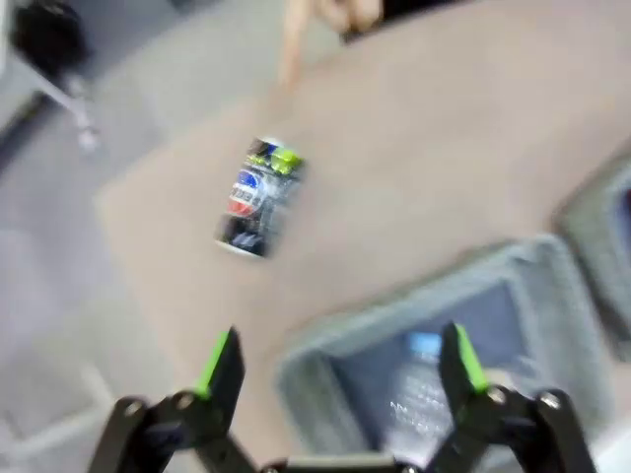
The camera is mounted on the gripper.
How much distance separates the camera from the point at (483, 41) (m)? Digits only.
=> 0.378
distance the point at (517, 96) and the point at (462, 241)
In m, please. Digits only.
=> 0.203
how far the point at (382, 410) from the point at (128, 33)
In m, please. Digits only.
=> 1.923
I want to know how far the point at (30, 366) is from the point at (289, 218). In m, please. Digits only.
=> 1.820
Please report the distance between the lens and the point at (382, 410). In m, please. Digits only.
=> 0.335
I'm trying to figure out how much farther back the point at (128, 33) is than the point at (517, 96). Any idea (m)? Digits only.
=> 1.029
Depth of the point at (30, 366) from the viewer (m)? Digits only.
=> 1.285
